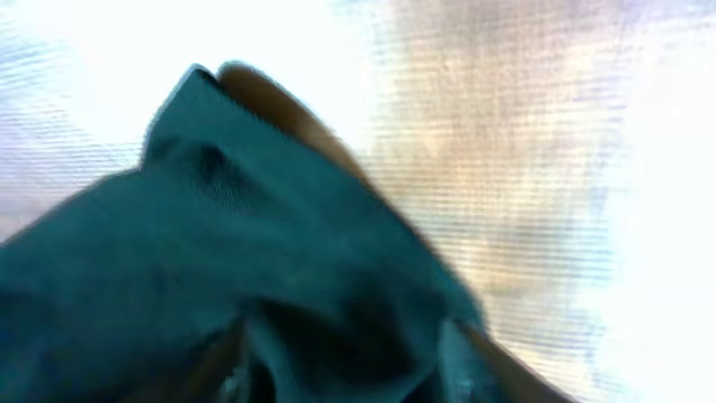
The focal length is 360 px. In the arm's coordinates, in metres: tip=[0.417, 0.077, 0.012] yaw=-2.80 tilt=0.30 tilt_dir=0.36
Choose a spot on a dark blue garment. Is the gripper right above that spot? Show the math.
Dark blue garment: pixel (232, 233)
Spot straight below the gripper: (370, 294)
Error right in the picture ≈ -0.046 m
Error up in the picture ≈ 0.014 m
Picture right, in the arm's axes = (cos(yaw), sin(yaw)) = (cos(-2.80), sin(-2.80)) = (-0.942, -0.335)
Picture up, in the arm's axes = (-sin(yaw), cos(yaw)) = (0.335, -0.942)
Move = error right · picture right + error up · picture up = -0.046 · (-0.942, -0.335) + 0.014 · (0.335, -0.942) = (0.048, 0.002) m
Target = tip + move = (0.417, 0.077) + (0.048, 0.002) = (0.465, 0.079) m
Distance to move = √(0.048² + 0.002²) = 0.048 m
Lined up (within 0.02 m)? 0.048 ≥ 0.02, so no
